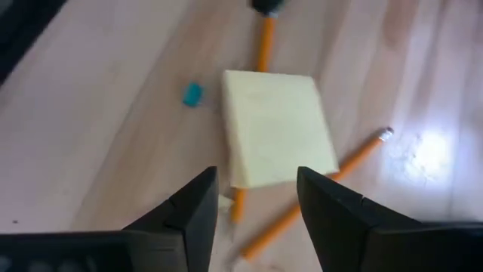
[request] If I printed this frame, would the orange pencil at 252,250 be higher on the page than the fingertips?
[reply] No.
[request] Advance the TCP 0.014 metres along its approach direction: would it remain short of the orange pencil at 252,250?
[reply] Yes.
